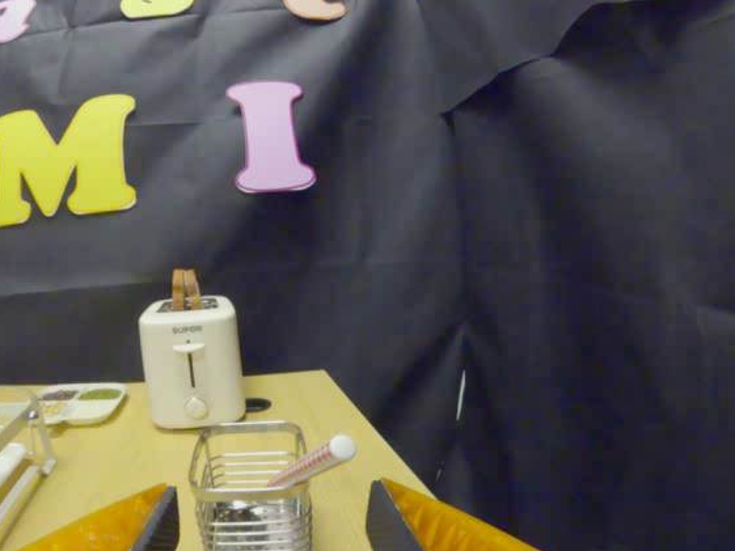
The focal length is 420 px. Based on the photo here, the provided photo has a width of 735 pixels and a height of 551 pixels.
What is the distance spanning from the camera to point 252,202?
0.81 meters

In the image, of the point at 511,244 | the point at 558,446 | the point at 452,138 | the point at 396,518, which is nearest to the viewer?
the point at 396,518

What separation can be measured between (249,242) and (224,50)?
1.790 feet

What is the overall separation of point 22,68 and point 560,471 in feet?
4.93

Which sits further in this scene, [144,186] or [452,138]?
[452,138]

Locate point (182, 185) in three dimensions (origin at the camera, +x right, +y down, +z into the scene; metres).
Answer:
(-0.354, -0.215, 0.763)

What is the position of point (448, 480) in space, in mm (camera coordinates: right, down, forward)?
(225, 562, 911)

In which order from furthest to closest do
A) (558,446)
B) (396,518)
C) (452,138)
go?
(452,138), (558,446), (396,518)

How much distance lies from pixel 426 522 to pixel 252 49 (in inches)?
41.28

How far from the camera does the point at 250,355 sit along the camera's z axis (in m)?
0.80

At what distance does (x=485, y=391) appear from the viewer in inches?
34.00

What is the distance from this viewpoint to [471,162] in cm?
87.6

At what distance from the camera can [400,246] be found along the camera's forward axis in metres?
0.90

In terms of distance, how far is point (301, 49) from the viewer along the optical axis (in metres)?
0.88

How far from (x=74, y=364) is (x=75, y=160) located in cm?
48.4

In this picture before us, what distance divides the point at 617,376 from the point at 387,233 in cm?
55.8

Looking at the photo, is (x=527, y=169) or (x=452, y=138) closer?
(x=527, y=169)

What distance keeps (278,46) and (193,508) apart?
1043 millimetres

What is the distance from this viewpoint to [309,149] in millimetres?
858

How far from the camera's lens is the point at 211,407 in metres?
0.44

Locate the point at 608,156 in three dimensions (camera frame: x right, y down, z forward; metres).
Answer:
(0.386, -0.221, 0.552)

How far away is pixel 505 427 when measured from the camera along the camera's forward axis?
79.3 cm

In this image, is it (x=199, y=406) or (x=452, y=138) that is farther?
(x=452, y=138)
